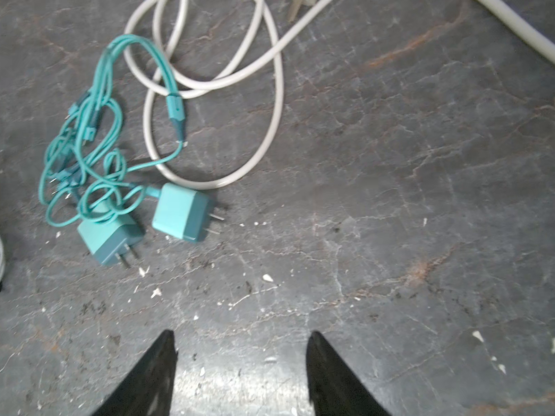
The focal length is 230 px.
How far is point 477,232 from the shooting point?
20.6 cm

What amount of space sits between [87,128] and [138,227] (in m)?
0.118

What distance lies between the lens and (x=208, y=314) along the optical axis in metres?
0.211

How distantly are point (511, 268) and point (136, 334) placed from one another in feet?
1.054

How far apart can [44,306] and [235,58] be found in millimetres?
318

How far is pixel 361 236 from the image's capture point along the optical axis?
0.210 metres

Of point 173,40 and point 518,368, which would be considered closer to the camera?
point 518,368

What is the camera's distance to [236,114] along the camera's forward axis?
0.223 m

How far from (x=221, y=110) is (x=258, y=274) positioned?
15.3 centimetres

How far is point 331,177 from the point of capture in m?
0.214

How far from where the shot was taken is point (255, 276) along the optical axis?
0.211 metres

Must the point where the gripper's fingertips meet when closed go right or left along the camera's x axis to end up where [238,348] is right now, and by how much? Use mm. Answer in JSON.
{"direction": "left", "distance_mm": 20}

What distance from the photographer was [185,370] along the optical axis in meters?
0.208

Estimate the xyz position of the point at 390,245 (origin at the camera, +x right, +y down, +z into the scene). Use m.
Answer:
(0.090, 0.029, 0.208)

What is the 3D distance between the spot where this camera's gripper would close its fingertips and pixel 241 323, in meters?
0.127

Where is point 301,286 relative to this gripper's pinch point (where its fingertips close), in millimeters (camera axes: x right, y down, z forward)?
(35, 14, 116)

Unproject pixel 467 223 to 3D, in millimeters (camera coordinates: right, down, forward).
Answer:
(145, 12, 207)

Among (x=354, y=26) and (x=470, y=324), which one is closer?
(x=470, y=324)

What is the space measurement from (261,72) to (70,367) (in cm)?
34.4

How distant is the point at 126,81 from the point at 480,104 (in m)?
0.330

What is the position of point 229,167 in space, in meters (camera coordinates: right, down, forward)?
(-0.048, -0.036, 0.220)

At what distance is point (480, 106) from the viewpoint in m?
0.212

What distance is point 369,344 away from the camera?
0.667ft

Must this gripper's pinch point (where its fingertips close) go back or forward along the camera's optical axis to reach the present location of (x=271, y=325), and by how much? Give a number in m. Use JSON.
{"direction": "forward", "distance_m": 0.115}
